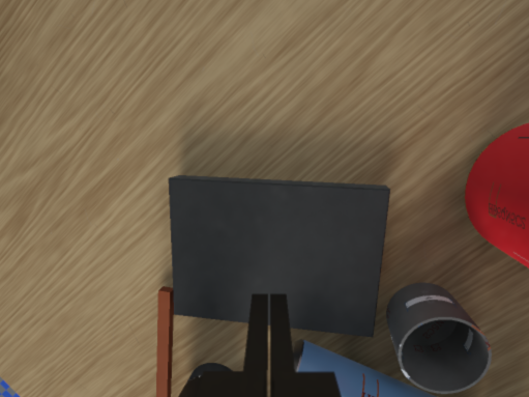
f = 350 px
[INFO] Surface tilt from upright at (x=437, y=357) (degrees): 1
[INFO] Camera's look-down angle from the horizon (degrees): 76
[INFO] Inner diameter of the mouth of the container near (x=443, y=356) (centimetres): 4.3
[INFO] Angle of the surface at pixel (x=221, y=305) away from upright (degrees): 90
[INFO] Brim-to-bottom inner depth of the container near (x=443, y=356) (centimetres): 4.2
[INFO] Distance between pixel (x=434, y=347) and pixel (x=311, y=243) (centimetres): 10.6
